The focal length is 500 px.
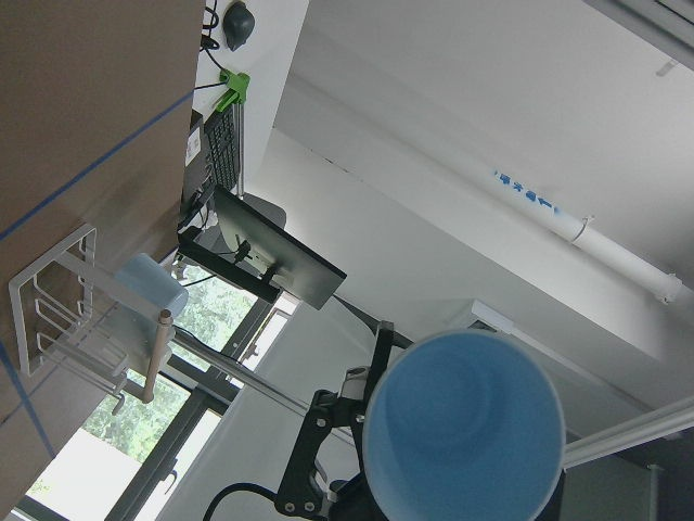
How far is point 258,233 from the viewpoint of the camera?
3.494 ft

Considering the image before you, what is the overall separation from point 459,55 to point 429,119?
14.19 inches

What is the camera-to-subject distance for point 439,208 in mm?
2457

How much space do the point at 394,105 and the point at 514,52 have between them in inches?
24.07

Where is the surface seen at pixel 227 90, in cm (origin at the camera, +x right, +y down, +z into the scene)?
(-27.2, -39.1, 114.1)

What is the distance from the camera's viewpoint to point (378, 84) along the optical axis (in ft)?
8.85

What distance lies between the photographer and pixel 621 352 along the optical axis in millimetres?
2471

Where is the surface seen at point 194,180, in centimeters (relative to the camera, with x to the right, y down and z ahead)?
(-32.6, -17.6, 107.5)

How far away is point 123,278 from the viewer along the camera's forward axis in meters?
0.66

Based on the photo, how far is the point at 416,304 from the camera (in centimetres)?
286.5

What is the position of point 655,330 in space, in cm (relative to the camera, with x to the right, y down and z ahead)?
(153.1, 33.4, 250.2)

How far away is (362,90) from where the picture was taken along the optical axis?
2.50 m

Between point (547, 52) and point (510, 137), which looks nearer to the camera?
point (547, 52)

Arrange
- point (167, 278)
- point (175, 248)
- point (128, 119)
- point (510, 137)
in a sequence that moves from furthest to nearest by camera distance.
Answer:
point (510, 137)
point (175, 248)
point (167, 278)
point (128, 119)

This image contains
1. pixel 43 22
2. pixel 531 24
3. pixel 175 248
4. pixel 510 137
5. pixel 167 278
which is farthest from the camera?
pixel 510 137

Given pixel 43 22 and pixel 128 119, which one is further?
pixel 128 119

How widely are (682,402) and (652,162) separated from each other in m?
2.07

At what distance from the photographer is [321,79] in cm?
250.9

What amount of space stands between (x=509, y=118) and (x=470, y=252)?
2.515 feet

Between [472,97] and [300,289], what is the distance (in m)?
1.79

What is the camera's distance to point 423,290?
108.30 inches

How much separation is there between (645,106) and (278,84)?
70.39 inches

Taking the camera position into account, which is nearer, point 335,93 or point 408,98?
point 335,93
